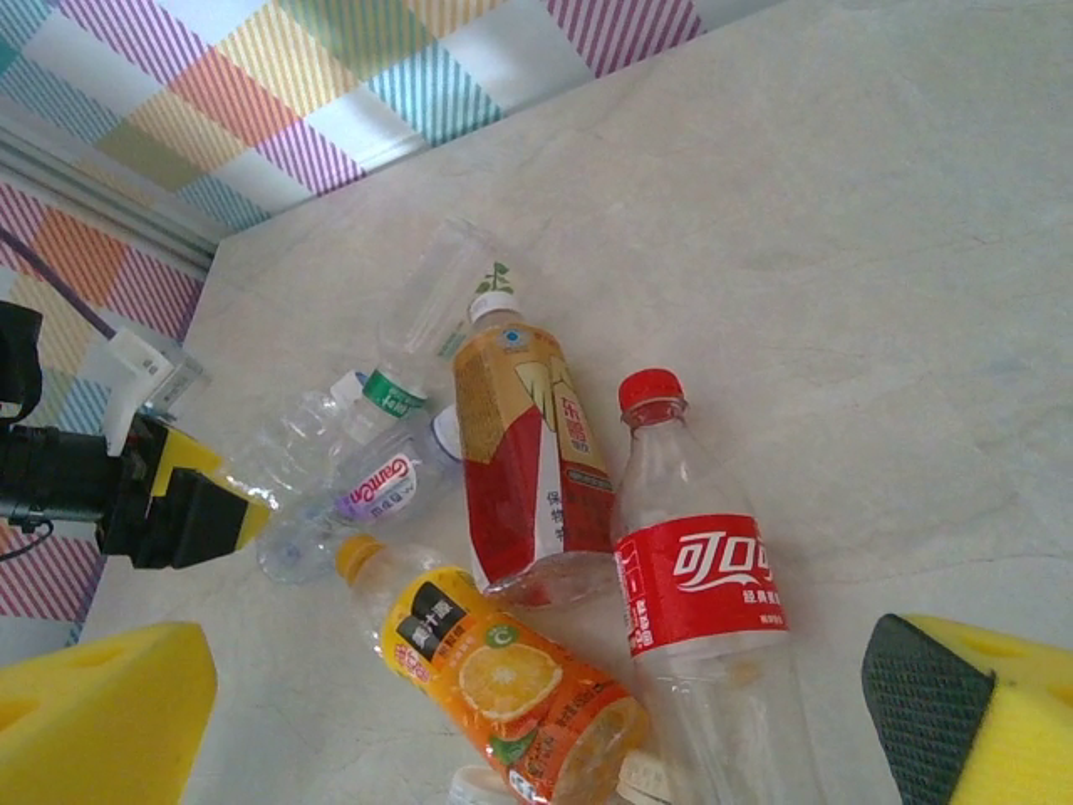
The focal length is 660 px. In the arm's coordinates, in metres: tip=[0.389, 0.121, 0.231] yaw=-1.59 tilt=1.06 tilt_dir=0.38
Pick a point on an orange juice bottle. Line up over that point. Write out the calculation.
Orange juice bottle: at (545, 716)
Spot straight below the gripper: (860, 708)
Gap right in the image: about -0.107 m
Gap up in the image: about -0.001 m
Image right, in the arm's axes = (cos(yaw), sin(yaw)) = (cos(-1.59), sin(-1.59)) = (-0.019, -1.000)
Image up, in the arm's axes = (-sin(yaw), cos(yaw)) = (1.000, -0.019)
Move = gap right * image right + gap up * image up = -0.107 * (-0.019, -1.000) + (-0.001) * (1.000, -0.019) = (0.001, 0.107) m
Target = tip + move = (0.389, 0.121) + (0.001, 0.107) = (0.390, 0.228) m
Length of the move = sqrt(0.001^2 + 0.107^2) = 0.107 m
Lined up before moving (within 0.02 m)? 0.107 >= 0.02, so no
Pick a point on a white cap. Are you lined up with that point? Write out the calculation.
White cap: at (478, 779)
Spot straight below the gripper: (860, 708)
Gap right in the image: about -0.177 m
Gap up in the image: about -0.025 m
Image right, in the arm's axes = (cos(yaw), sin(yaw)) = (cos(-1.59), sin(-1.59)) = (-0.019, -1.000)
Image up, in the arm's axes = (-sin(yaw), cos(yaw)) = (1.000, -0.019)
Move = gap right * image right + gap up * image up = -0.177 * (-0.019, -1.000) + (-0.025) * (1.000, -0.019) = (-0.022, 0.177) m
Target = tip + move = (0.389, 0.121) + (-0.022, 0.177) = (0.367, 0.298) m
Length of the move = sqrt((-0.022)^2 + 0.177^2) = 0.178 m
Lined up (within 0.02 m)? 0.178 >= 0.02, so no
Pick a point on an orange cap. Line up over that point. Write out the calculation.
Orange cap: at (356, 552)
Spot straight below the gripper: (860, 708)
Gap right in the image: about -0.251 m
Gap up in the image: about 0.092 m
Image right, in the arm's axes = (cos(yaw), sin(yaw)) = (cos(-1.59), sin(-1.59)) = (-0.019, -1.000)
Image up, in the arm's axes = (-sin(yaw), cos(yaw)) = (1.000, -0.019)
Move = gap right * image right + gap up * image up = -0.251 * (-0.019, -1.000) + 0.092 * (1.000, -0.019) = (0.097, 0.249) m
Target = tip + move = (0.389, 0.121) + (0.097, 0.249) = (0.486, 0.370) m
Length of the move = sqrt(0.097^2 + 0.249^2) = 0.267 m
Lined up before moving (within 0.02 m)? 0.267 >= 0.02, so no
